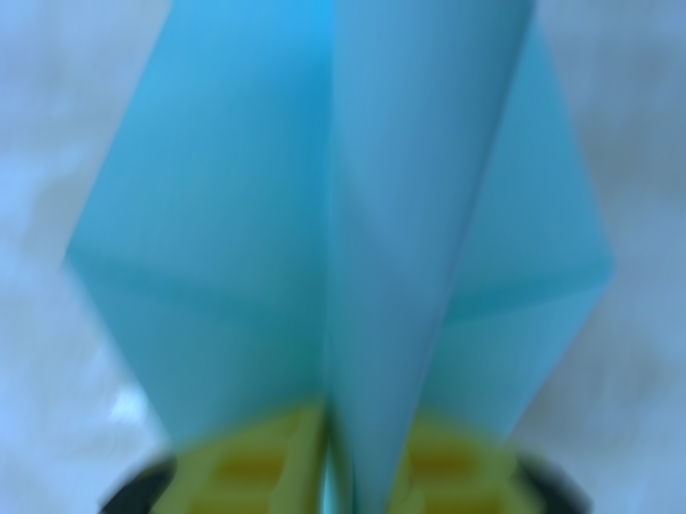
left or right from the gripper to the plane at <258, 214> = Left.
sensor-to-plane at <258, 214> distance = 4 inches.
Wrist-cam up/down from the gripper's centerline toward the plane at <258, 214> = Up.
